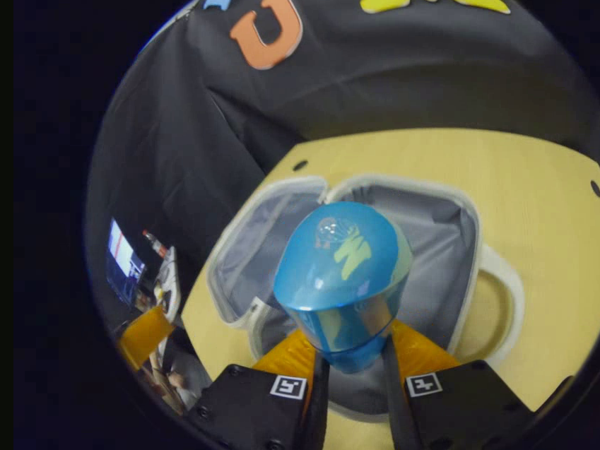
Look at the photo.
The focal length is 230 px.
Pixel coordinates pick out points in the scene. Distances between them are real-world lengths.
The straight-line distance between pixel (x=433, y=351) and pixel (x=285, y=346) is 7.1 cm.
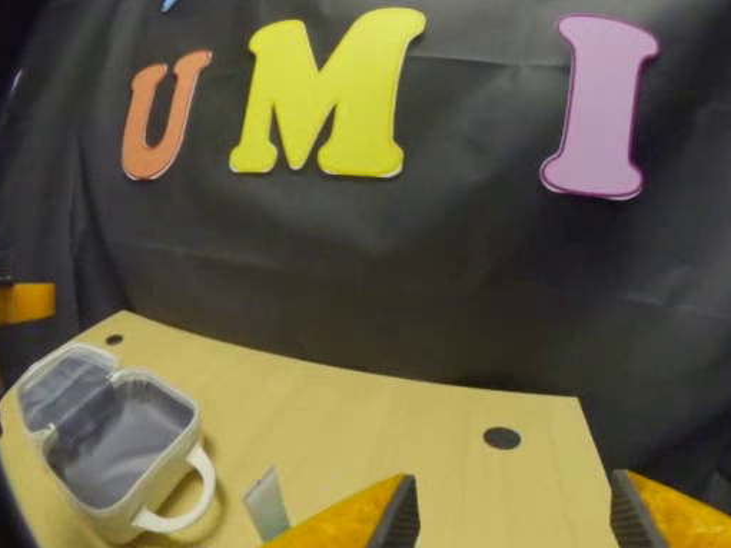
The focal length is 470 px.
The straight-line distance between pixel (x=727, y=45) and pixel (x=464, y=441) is 86.2 cm.
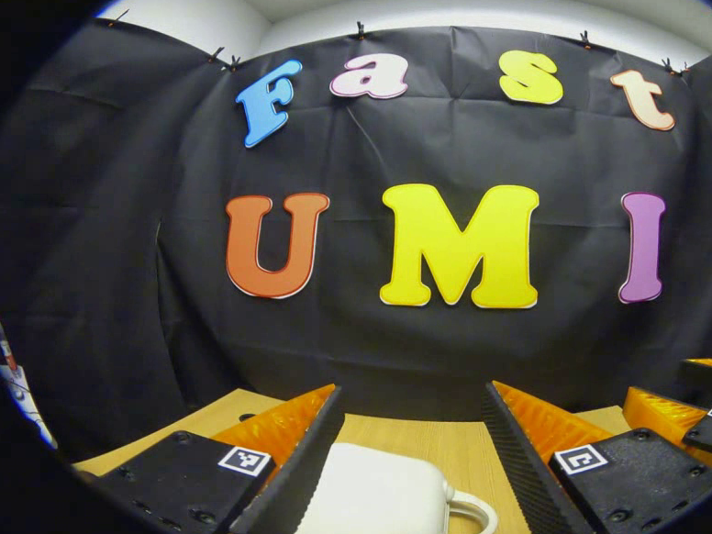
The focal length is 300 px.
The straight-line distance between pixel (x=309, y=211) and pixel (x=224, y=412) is 57.5 cm.
